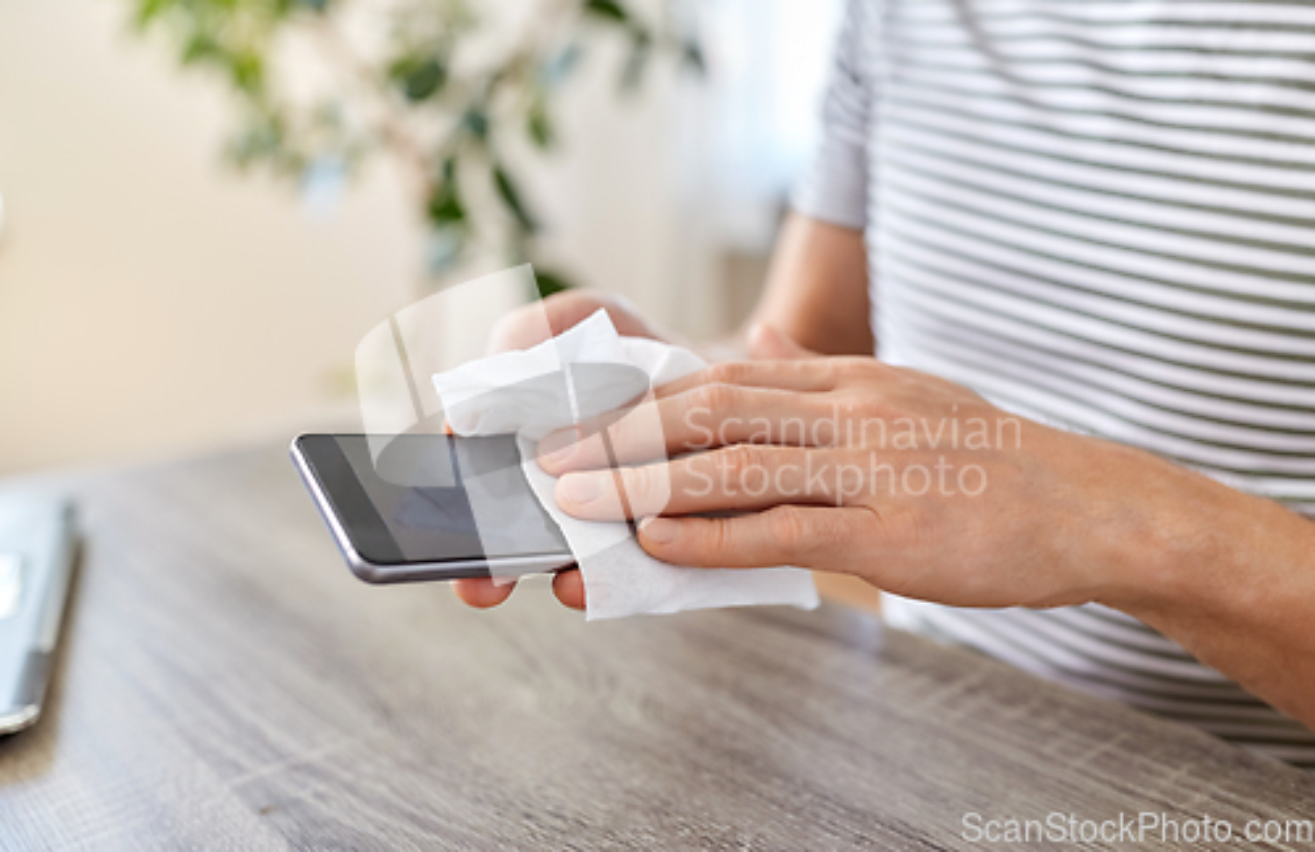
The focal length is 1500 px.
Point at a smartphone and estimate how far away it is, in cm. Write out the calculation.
Pixel: (430, 506)
Edges: (301, 474), (569, 548)
Size in pixels = √((569 − 301)² + (548 − 474)²) = 278 px
Real size ≈ 8.1 cm
Distance = focal length × real size ÷ size in pixels = 1500 × 8.1 ÷ 278 = 43.7 cm
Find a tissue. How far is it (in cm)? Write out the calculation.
Pixel: (574, 401)
Edges: (511, 353), (714, 606)
Size in pixels = √((714 − 511)² + (606 − 353)²) = 324 px
Real size ≈ 10.0 cm
Distance = focal length × real size ÷ size in pixels = 1500 × 10.0 ÷ 324 = 46.3 cm
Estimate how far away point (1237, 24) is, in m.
0.600
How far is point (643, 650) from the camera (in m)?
0.565
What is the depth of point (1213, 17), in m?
0.608
